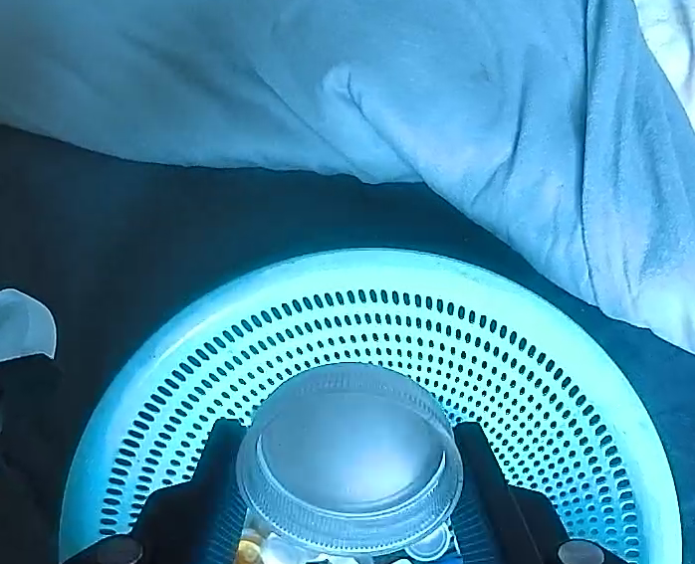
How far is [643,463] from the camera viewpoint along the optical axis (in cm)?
28.0

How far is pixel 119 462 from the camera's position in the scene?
337 millimetres

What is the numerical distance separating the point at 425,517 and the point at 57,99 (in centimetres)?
63.9

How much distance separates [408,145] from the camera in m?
0.439

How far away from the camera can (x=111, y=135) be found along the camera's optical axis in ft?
1.878

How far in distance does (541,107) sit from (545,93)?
1.3 centimetres

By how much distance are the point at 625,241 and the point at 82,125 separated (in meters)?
0.525

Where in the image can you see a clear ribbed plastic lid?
(350, 458)

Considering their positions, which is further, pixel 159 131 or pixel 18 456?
pixel 159 131

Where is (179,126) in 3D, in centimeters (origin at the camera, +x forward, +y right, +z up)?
(54.1, -15.5, 14.3)

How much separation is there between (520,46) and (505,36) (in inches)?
0.60

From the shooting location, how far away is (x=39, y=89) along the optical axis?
605 millimetres

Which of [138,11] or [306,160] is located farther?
[138,11]

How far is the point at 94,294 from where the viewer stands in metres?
0.514

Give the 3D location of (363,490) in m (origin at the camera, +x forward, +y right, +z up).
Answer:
(0.108, 0.003, -0.038)

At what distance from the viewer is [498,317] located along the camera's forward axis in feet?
1.067

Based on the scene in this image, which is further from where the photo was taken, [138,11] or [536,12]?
[138,11]

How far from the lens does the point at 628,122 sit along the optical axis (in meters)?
0.395
